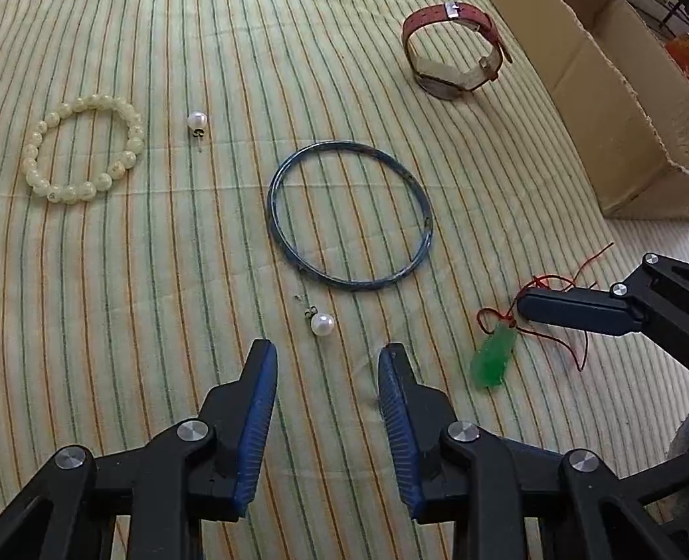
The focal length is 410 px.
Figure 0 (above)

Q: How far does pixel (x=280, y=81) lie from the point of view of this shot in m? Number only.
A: 0.186
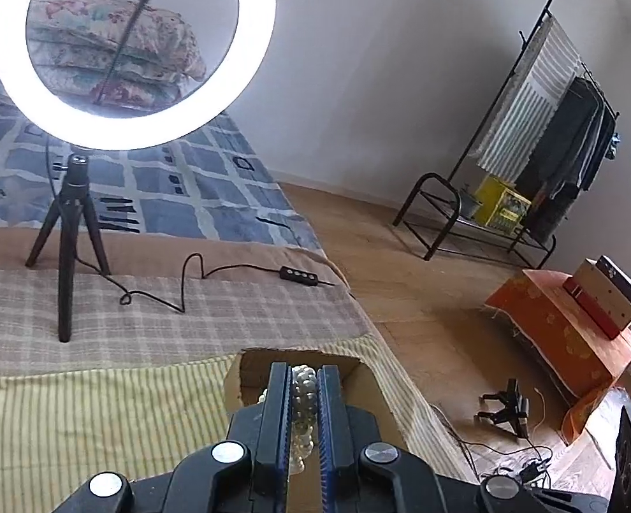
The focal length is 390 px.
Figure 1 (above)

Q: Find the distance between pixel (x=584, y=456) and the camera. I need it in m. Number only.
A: 1.163
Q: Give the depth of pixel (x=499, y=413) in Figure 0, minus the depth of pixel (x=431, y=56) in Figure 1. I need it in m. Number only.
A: -1.640
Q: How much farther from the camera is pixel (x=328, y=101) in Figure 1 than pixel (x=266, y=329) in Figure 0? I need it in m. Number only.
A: 1.628
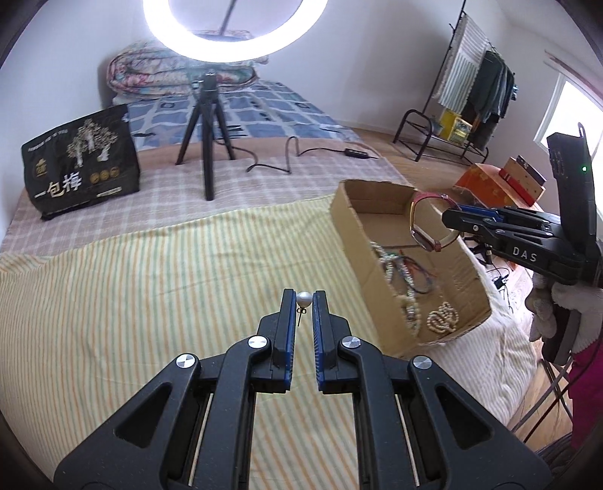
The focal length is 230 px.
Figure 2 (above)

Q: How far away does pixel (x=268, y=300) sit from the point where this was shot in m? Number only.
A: 0.249
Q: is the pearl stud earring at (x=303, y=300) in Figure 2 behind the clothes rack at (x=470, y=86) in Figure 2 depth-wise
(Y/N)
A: N
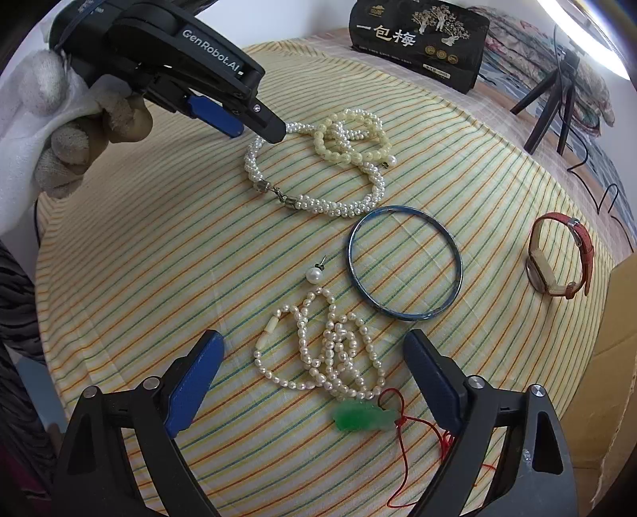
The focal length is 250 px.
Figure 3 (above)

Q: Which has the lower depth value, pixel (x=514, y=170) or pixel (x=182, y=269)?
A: pixel (x=182, y=269)
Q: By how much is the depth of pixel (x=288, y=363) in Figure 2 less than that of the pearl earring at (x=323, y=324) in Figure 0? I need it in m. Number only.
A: 0.073
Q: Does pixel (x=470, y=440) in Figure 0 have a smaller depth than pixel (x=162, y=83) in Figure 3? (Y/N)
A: Y
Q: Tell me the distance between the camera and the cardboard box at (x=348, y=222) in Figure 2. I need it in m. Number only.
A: 0.300
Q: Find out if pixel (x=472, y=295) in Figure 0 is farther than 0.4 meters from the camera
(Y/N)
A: N
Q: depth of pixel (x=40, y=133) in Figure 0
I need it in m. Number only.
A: 0.139
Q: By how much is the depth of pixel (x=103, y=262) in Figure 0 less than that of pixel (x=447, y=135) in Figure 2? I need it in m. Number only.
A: 1.566
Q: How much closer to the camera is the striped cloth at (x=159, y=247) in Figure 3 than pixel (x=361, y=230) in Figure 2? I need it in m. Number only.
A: 0.132
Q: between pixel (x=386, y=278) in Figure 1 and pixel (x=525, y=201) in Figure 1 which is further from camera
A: pixel (x=525, y=201) in Figure 1
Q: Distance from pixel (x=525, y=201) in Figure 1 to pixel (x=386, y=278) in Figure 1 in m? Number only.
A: 1.226
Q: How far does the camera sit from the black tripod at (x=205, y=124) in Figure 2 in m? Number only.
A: 0.306
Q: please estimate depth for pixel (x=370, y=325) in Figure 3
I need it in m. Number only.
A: 0.115
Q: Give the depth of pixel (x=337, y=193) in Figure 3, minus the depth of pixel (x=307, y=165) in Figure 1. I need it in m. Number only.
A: -1.808
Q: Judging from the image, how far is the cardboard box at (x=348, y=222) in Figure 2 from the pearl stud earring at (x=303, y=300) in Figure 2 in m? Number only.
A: 0.200
